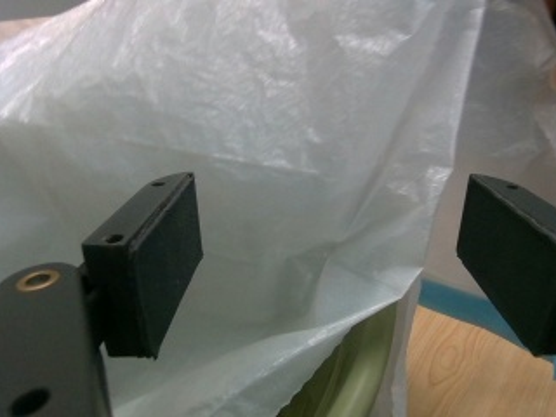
Question: If I'm looking through this camera, how far away is the surface at [475, 218]? Tell me briefly.
Answer: 95 mm, roughly.

Question: Distance from the surface at [487, 332] to the surface at [515, 195]? Tell me briefly.
Answer: I'd say 308 mm.

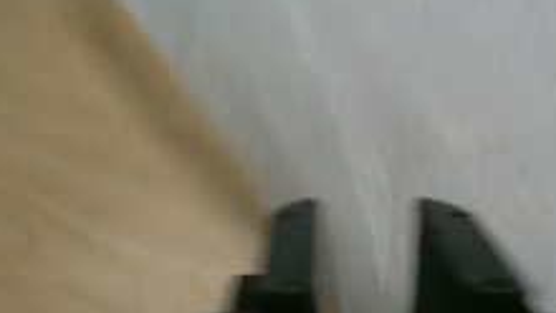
Question: If I'm looking through this camera, how far away is the surface at [13, 102]? Tell me briefly.
Answer: 163 mm, roughly.

Question: Distance from the surface at [13, 102] to the surface at [524, 129]? Tell me briefly.
Answer: I'd say 143 mm.

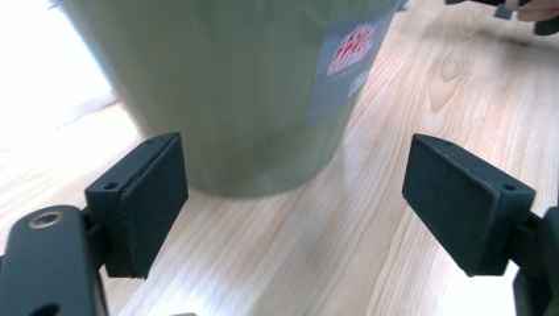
Question: If I'm looking through this camera, how far away is the surface at [12, 144]? Tell me briefly.
Answer: 234 mm, roughly.

Question: Distance from the surface at [335, 103] to the surface at [214, 94]? Tell me briefly.
Answer: I'd say 69 mm.

